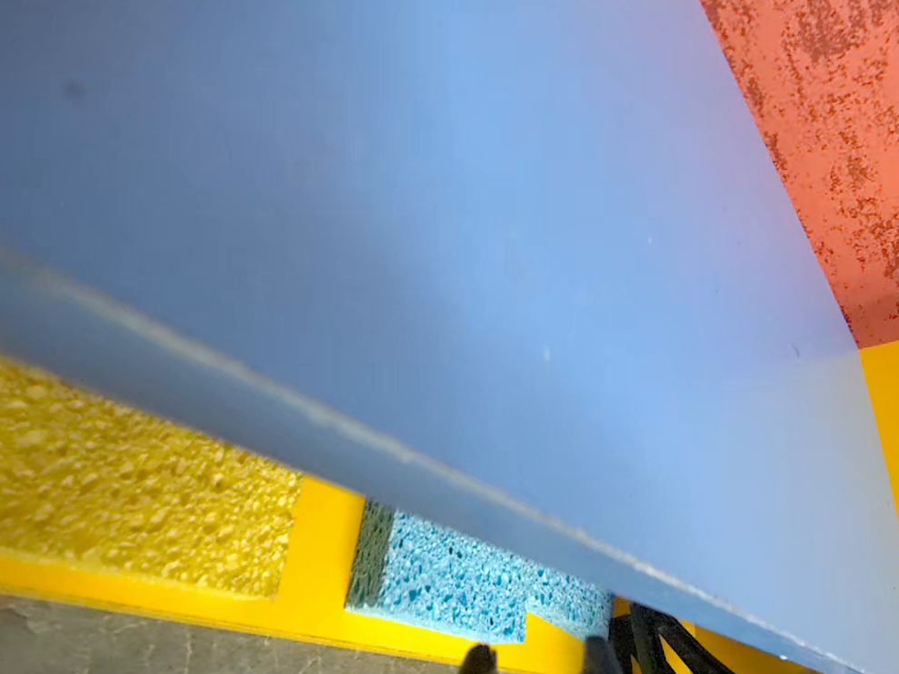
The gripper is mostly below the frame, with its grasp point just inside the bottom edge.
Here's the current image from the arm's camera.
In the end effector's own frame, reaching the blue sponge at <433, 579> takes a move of 4 cm left, 8 cm down and 9 cm forward.
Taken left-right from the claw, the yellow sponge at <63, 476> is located 10 cm left.
